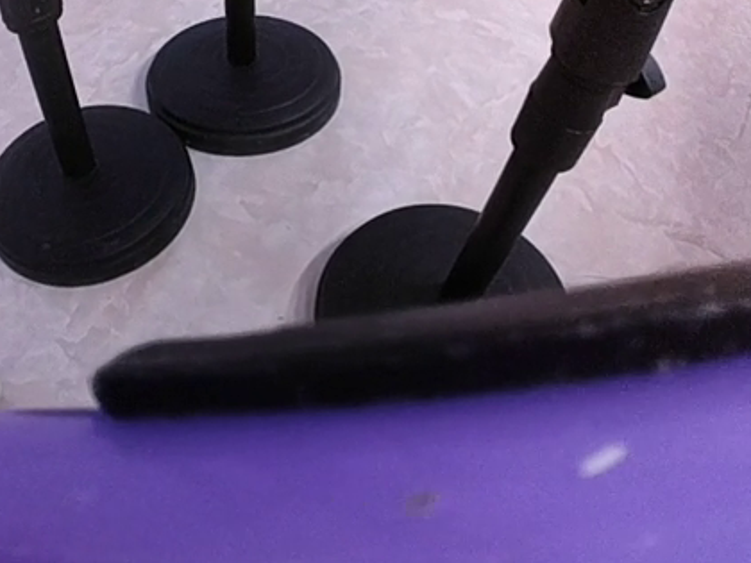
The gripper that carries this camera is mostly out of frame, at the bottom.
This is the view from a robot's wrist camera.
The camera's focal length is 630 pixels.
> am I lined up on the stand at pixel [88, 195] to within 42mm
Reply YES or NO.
NO
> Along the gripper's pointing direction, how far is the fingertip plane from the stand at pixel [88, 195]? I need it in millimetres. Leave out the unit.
206
